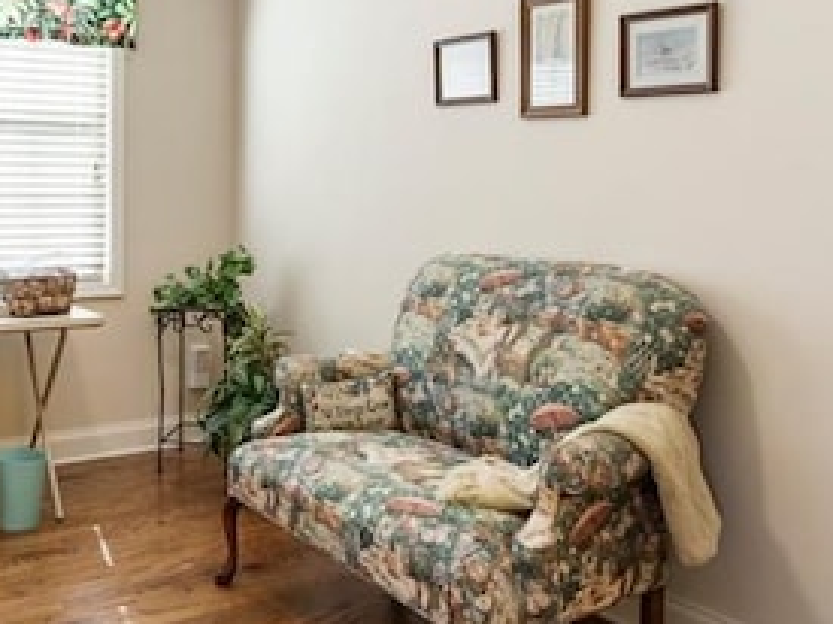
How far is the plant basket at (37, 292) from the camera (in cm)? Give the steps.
Opposite edges: (0, 295), (77, 288)
Actual size ≈ 30.0 cm
Apparent size = sqrt((77 - 0)^2 + (295 - 288)^2) = 77 px
Focal length ≈ 940 px
Depth = focal length * actual size / apparent size = 940 * 30.0 / 77 = 366.2 cm
